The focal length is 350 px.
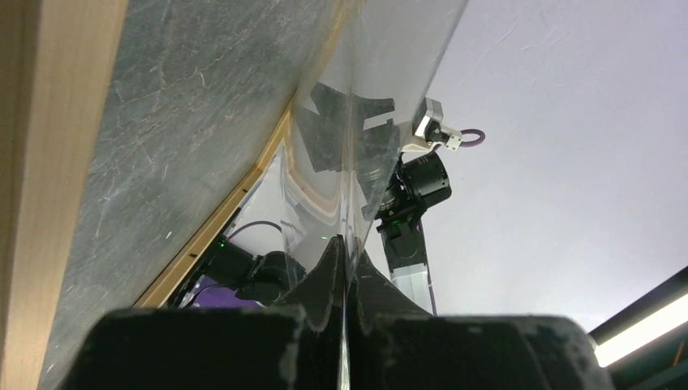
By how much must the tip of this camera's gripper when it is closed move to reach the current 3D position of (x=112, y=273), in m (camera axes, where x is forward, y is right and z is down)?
(0.033, -0.122, 0.022)

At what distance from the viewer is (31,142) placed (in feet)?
0.224

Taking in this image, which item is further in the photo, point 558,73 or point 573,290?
point 573,290

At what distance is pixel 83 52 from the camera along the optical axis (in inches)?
2.66

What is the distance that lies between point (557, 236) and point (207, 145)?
0.831 m

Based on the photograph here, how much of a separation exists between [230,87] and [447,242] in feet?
2.444

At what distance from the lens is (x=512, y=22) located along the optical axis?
62.2 centimetres

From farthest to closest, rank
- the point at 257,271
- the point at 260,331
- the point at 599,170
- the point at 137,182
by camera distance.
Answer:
the point at 599,170 → the point at 257,271 → the point at 137,182 → the point at 260,331

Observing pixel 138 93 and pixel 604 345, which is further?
pixel 604 345

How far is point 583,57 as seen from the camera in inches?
25.00

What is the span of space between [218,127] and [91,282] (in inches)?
4.08

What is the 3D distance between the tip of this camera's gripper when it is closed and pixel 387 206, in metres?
0.365

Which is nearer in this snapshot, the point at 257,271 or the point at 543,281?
the point at 257,271

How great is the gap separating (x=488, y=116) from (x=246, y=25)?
64.3 cm

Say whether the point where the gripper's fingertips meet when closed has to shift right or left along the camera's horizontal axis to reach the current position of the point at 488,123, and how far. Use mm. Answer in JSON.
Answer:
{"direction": "right", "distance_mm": 283}

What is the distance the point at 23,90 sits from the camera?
6.1 centimetres

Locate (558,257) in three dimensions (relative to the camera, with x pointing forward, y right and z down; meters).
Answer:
(0.832, 0.497, 0.144)

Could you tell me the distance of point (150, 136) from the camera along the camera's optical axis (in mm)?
129

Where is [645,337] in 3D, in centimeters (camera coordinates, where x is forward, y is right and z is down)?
(183.3, 155.6, 74.1)

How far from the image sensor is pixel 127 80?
3.76 inches

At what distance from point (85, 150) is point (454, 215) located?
2.587 ft

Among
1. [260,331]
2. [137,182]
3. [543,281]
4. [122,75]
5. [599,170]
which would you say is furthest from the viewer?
[543,281]

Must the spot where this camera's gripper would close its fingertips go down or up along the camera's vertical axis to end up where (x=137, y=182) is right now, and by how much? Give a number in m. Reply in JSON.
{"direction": "up", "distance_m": 0.024}

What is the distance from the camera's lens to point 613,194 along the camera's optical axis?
75.0 cm

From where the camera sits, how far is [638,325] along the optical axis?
6.181 feet

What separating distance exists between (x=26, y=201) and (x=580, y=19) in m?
0.777

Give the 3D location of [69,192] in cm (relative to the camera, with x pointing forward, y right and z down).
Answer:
(9.0, -7.3, -0.1)
